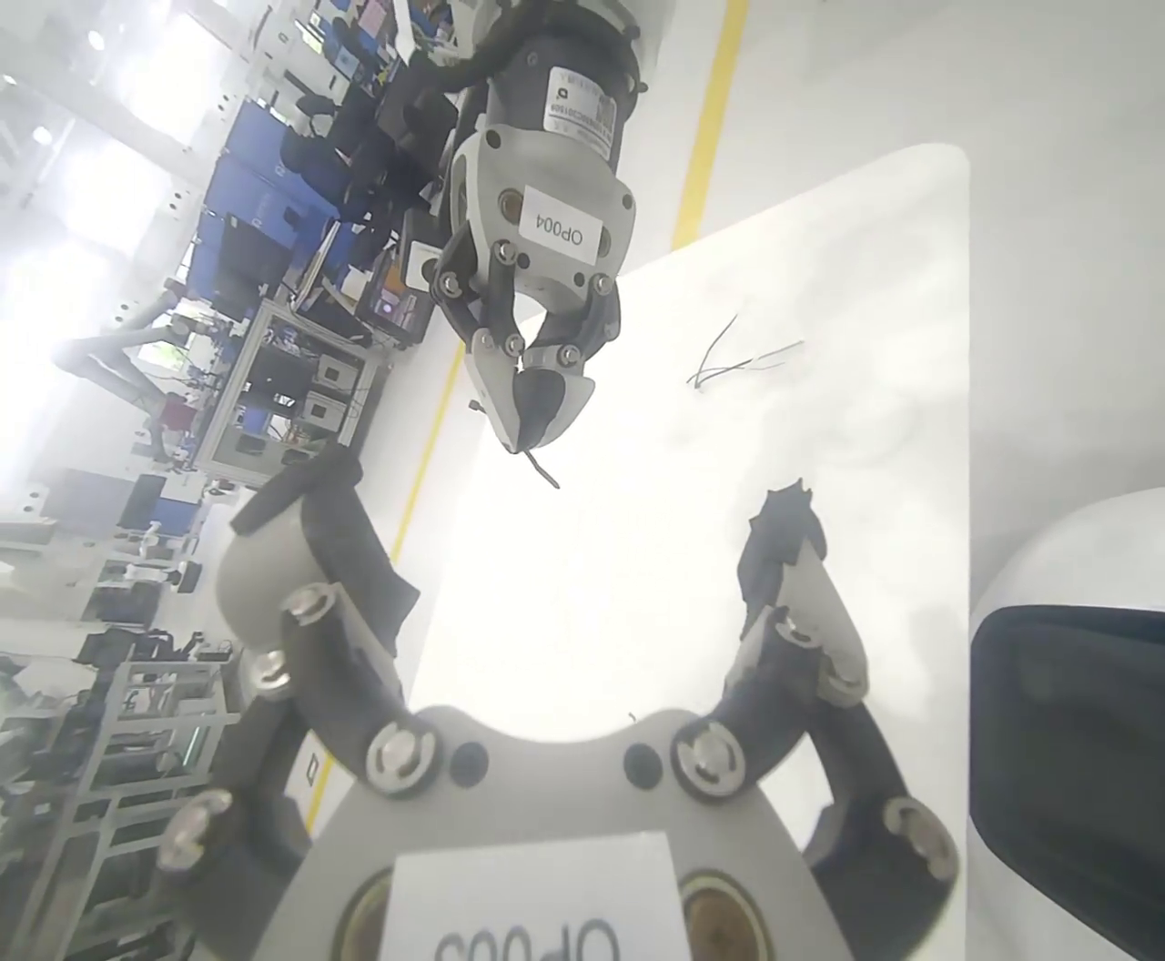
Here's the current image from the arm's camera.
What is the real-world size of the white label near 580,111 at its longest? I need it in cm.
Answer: About 2.8 cm.
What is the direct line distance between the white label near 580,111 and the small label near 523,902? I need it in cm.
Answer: About 20.6 cm.
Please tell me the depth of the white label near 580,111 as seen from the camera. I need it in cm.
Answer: About 14.6 cm.
